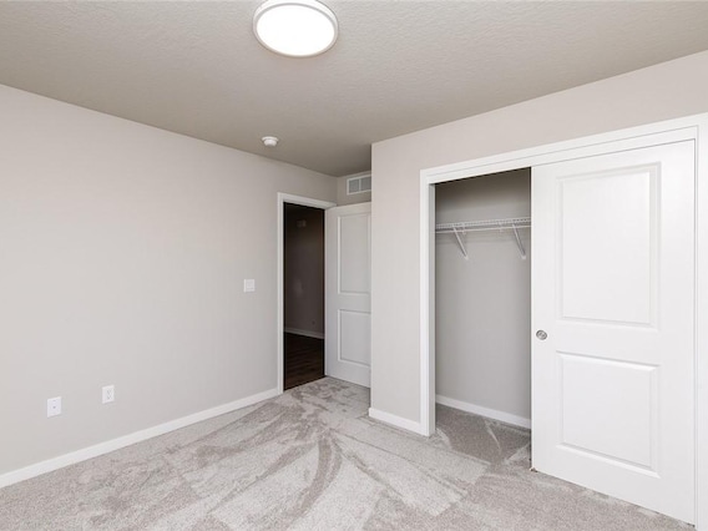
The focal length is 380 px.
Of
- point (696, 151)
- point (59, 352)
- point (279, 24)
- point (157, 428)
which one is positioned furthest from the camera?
point (157, 428)

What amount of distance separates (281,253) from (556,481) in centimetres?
291

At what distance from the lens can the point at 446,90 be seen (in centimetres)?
238

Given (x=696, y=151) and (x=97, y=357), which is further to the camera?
(x=97, y=357)

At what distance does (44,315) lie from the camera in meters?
2.38

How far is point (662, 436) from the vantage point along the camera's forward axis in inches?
84.1

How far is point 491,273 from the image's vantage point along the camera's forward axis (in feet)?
11.3

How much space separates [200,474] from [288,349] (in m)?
3.69

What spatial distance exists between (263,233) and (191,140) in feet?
3.49

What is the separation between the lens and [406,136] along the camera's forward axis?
3143mm

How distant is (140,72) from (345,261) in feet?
9.05

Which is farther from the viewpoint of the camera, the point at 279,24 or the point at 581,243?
the point at 581,243

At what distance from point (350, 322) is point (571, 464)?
2.47 meters

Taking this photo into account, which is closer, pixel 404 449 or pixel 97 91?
pixel 97 91

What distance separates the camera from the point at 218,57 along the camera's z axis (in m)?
1.94

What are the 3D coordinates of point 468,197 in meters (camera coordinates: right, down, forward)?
(1.04, -0.62, 3.55)

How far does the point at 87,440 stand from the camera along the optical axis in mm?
2568

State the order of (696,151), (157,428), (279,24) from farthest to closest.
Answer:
1. (157,428)
2. (696,151)
3. (279,24)

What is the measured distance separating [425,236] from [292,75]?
152 cm

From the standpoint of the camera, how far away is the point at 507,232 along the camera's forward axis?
332 cm

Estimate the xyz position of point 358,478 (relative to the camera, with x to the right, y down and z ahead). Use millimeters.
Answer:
(24, 1324, 2383)

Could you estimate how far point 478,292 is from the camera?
11.5ft

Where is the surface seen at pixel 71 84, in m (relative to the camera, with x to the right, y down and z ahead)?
(-1.69, -1.08, 2.21)
